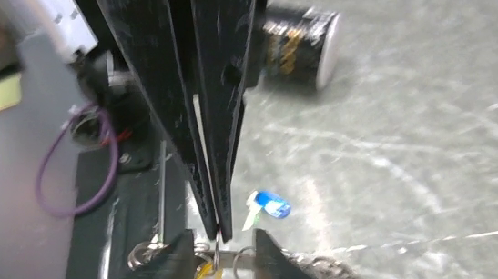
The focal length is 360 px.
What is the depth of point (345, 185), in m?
0.459
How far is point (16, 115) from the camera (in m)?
0.596
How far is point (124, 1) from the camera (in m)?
0.107
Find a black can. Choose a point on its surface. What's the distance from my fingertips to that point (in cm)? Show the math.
Where the fingertips would meet: at (223, 237), depth ≈ 14.9 cm
Black can: at (303, 37), depth ≈ 46.9 cm
Ahead = object depth − fingertip depth = 46.9 − 14.9 = 32.0 cm
Right of the fingertips ≈ 9.4 cm
Down from the fingertips ≈ -22.3 cm
Distance = √(ahead² + right² + down²) = √(32.0² + 9.4² + (-22.3)²) = 40.1 cm
